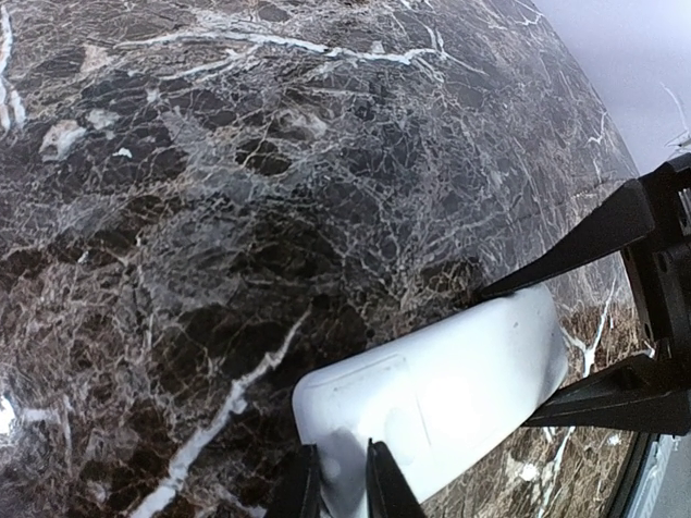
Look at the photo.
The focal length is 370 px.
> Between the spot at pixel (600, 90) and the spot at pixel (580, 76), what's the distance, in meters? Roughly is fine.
about 0.07 m
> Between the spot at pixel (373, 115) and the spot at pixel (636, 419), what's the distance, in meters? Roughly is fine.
about 0.17 m
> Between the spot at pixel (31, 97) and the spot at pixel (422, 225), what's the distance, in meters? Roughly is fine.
about 0.16 m
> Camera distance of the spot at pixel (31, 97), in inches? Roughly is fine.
about 3 in
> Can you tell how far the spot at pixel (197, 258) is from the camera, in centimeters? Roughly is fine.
about 10 cm
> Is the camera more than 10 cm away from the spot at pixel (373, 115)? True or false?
true
